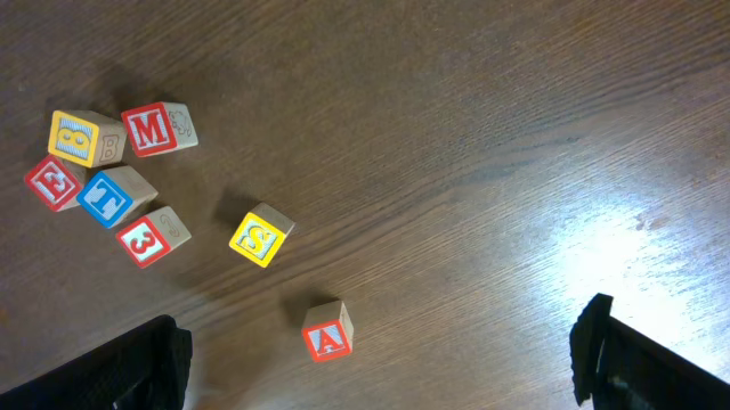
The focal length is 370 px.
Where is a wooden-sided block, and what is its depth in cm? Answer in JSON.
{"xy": [327, 330], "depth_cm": 27.1}
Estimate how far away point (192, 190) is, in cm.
28.2
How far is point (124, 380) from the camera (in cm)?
7.0
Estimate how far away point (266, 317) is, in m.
0.304
